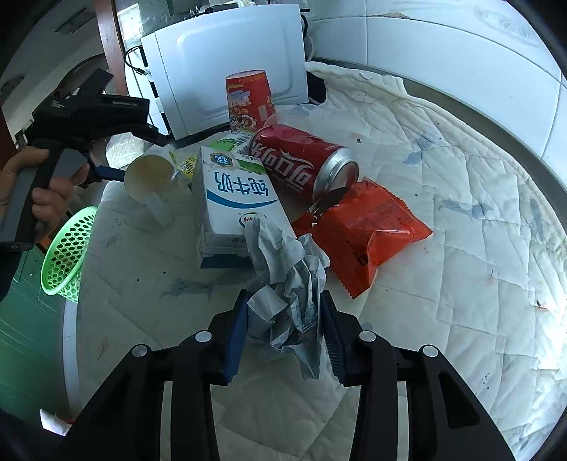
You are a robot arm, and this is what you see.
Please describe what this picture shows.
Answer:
Black gripper fingers are at a crumpled grey-white item on a pale quilted surface, with a carton, red drink containers and a red-orange wrapper behind it, while a person's hand holds a dark device at the left.
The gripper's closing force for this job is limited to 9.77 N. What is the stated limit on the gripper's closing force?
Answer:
9.77 N
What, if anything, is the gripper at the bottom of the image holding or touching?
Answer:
It appears to be gripping a crumpled grey-white item.
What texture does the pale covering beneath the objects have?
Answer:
It has a quilted texture with stitched seams and wrinkles.
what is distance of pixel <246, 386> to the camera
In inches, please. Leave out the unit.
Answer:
4.9
